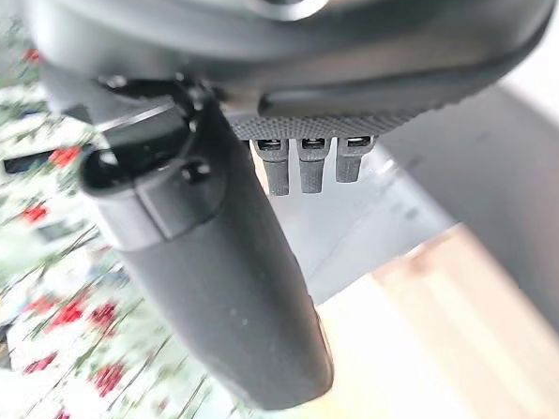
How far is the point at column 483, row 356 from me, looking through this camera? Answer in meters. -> The point at column 483, row 356 sits about 0.251 meters away.
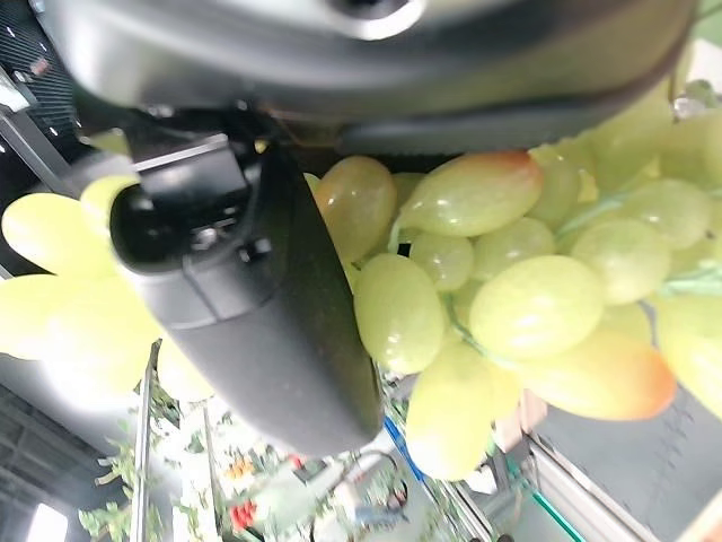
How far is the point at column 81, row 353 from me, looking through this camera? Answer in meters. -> The point at column 81, row 353 sits about 0.088 meters away.
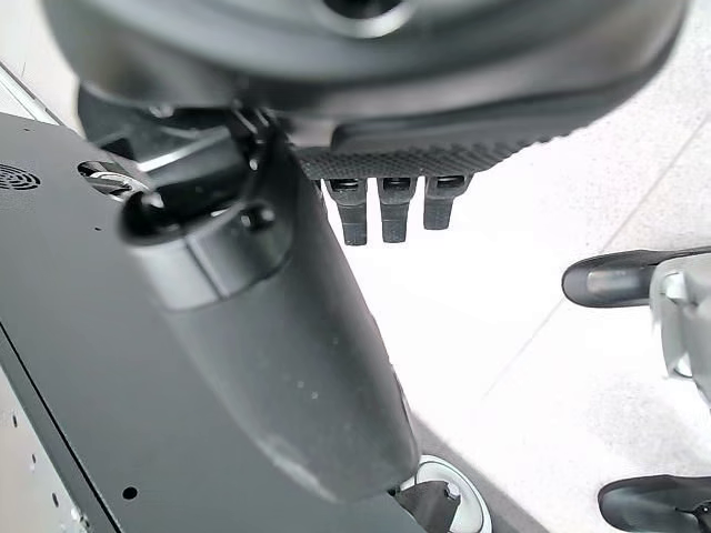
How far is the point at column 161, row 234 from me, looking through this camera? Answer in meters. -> The point at column 161, row 234 sits about 0.055 meters away.
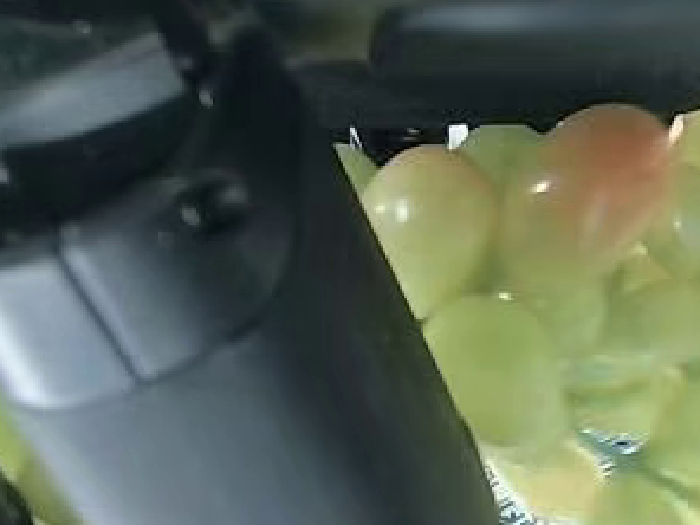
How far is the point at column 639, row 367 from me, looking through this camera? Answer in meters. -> The point at column 639, row 367 sits about 0.110 meters away.
